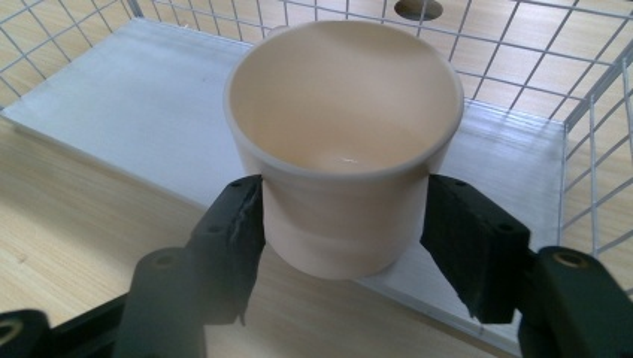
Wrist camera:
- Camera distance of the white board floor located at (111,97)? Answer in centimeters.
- Approximately 25.9 cm.
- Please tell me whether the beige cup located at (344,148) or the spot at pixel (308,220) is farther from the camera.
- The beige cup located at (344,148).
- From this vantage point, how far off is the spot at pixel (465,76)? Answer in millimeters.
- Approximately 272 mm.
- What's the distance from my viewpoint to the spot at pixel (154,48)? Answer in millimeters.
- Approximately 298 mm.
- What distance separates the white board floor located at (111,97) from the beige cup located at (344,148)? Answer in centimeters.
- Approximately 19.8 cm.
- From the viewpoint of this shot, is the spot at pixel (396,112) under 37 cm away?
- Yes.
